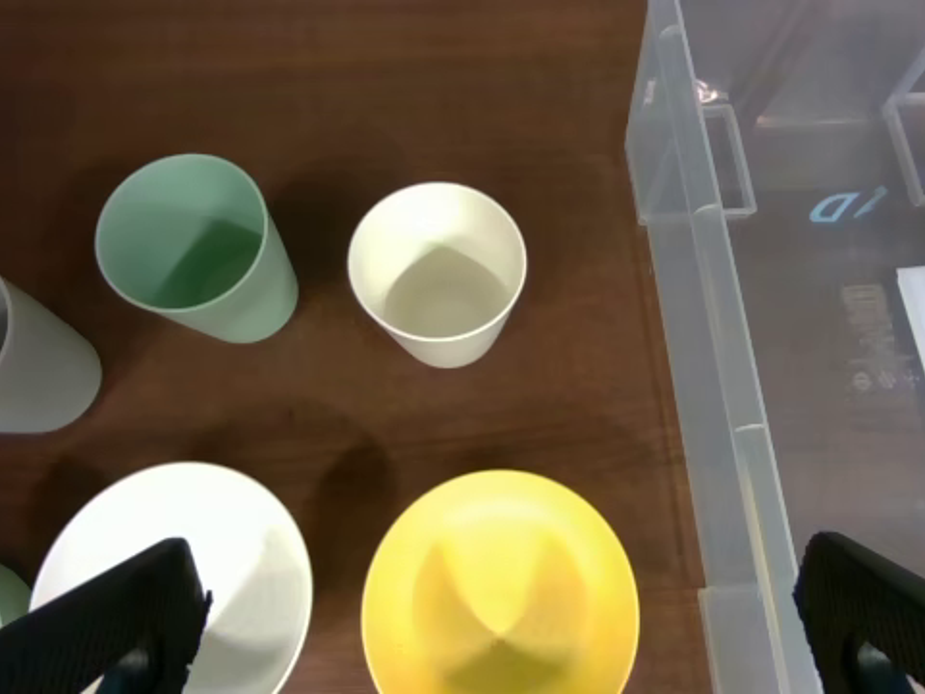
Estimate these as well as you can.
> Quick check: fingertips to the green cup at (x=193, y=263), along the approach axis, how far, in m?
0.252
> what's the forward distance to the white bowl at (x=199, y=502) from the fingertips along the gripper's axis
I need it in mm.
161
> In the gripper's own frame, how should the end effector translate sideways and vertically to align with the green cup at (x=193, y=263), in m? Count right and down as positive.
(-0.170, 0.035)
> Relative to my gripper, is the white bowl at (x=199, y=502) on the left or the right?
left
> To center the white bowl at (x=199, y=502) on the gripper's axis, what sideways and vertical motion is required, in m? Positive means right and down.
(-0.145, 0.122)
